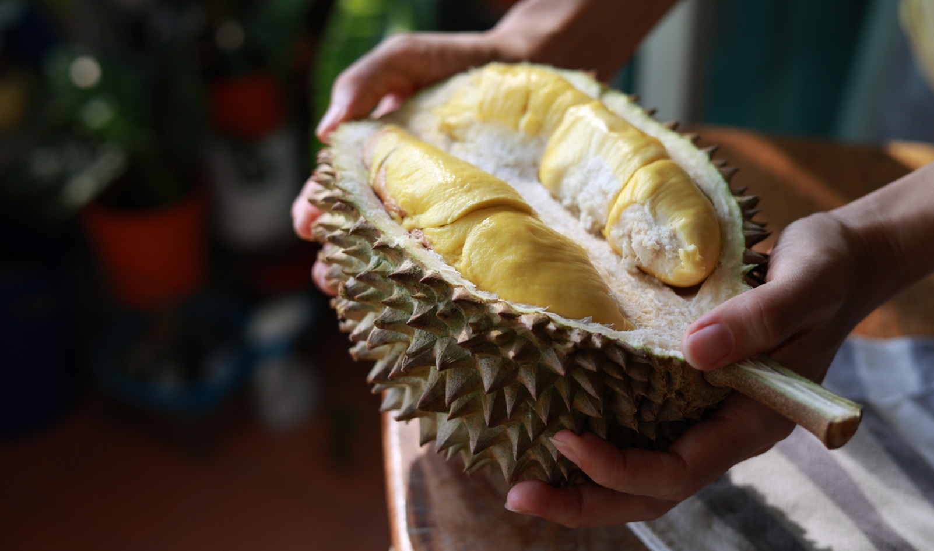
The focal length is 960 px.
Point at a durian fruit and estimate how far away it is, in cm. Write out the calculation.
Position in the image: (540, 268)
Endpoints: (319, 161), (857, 421)
Size in the image = √((857 - 319)² + (421 - 161)²) = 598 px
Real size ≈ 24.0 cm
Distance from the camera = focal length × real size / size in the image = 960 × 24.0 / 598 = 38.5 cm
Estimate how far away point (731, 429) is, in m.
0.365
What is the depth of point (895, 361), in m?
0.484
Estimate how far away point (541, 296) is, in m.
0.360
